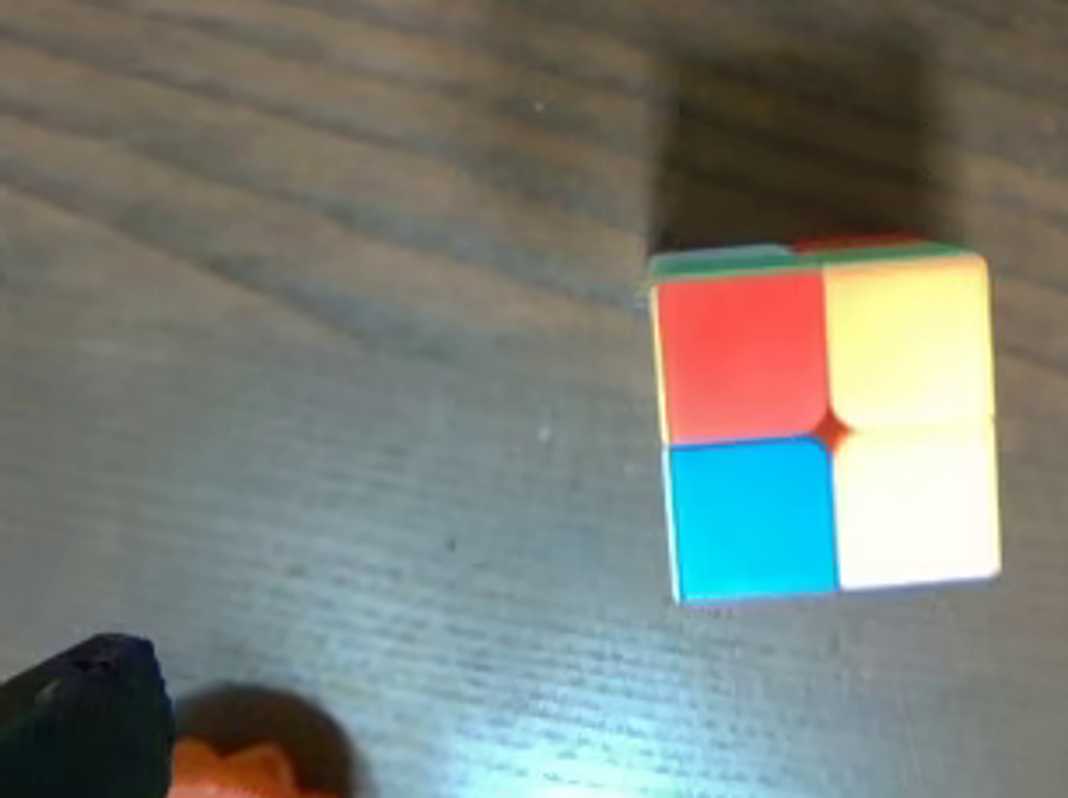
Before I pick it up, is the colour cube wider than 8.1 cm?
no
